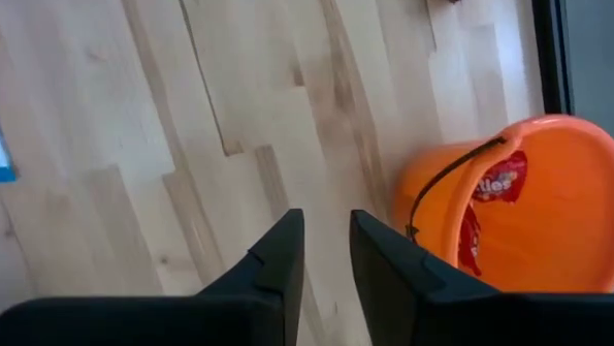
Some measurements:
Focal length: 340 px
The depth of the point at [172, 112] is 28.4 cm.
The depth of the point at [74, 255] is 27.7 cm.
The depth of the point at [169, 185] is 29.0 cm.
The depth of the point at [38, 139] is 26.0 cm.
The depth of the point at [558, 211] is 29.1 cm.
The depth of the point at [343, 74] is 31.9 cm.
